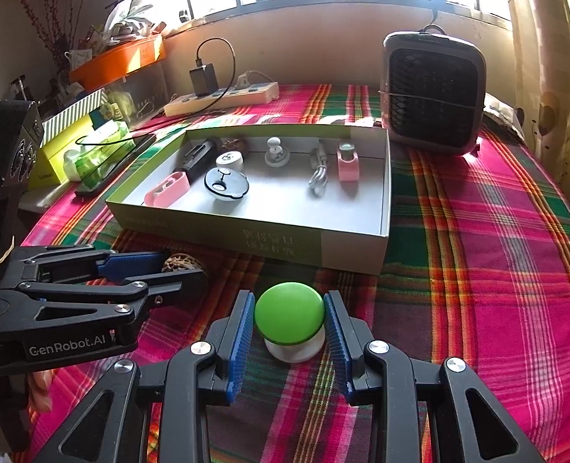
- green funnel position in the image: Not in view.
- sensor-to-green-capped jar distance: 12 centimeters.
